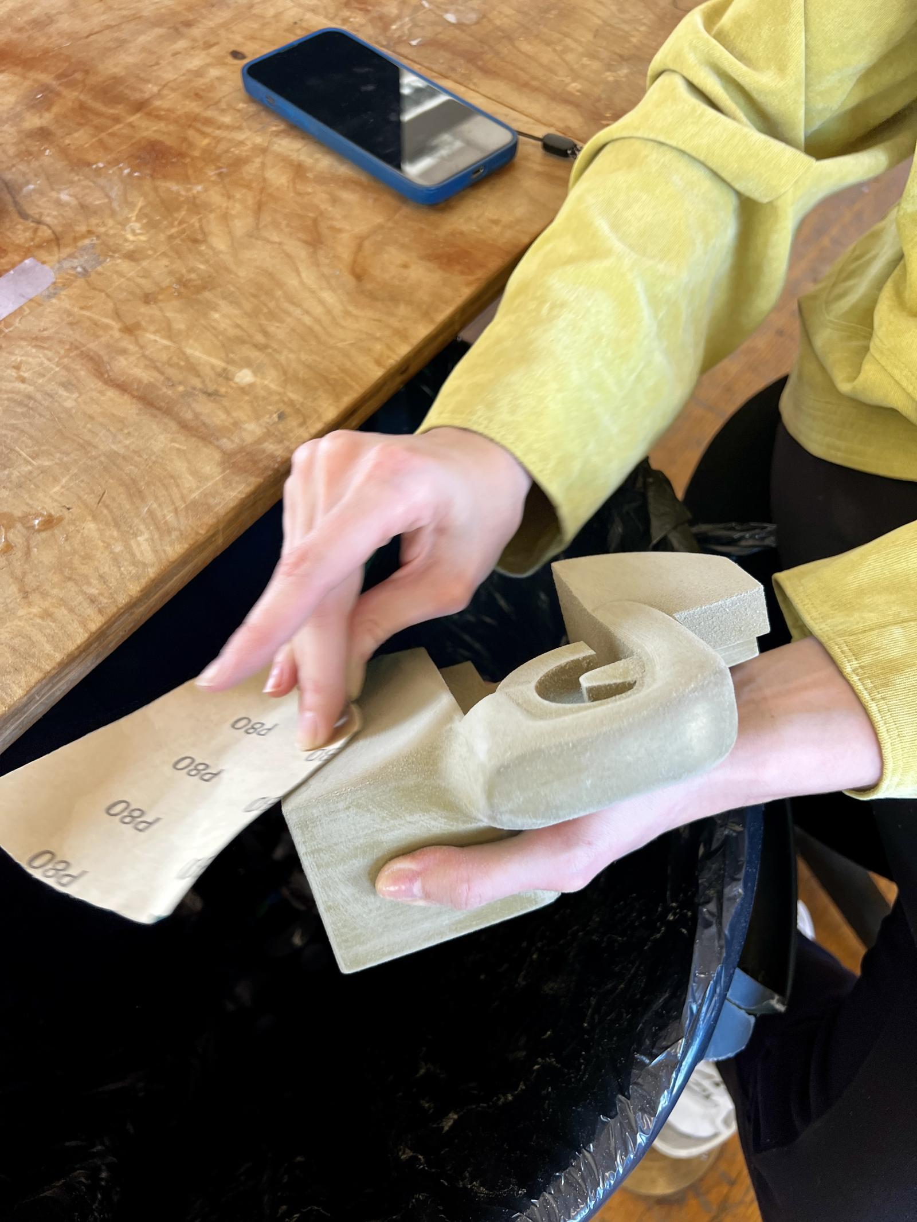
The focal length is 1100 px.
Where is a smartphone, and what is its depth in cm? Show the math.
Location: (379, 115)
Opposite edges: (250, 61), (499, 167)
Span in the image = sqrt((499 - 250)^2 + (167 - 61)^2) = 271 px
Physical span: about 13.5 cm
Distance = focal length * physical span / span in the image = 1100 * 13.5 / 271 = 54.8 cm
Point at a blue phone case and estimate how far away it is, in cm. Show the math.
Location: (367, 158)
Opposite edges: (242, 75), (484, 175)
Span in the image = sqrt((484 - 242)^2 + (175 - 75)^2) = 262 px
Physical span: about 12.9 cm
Distance = focal length * physical span / span in the image = 1100 * 12.9 / 262 = 54.2 cm
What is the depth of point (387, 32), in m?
0.59
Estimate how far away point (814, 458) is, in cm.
56.6
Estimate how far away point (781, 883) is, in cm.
55.1
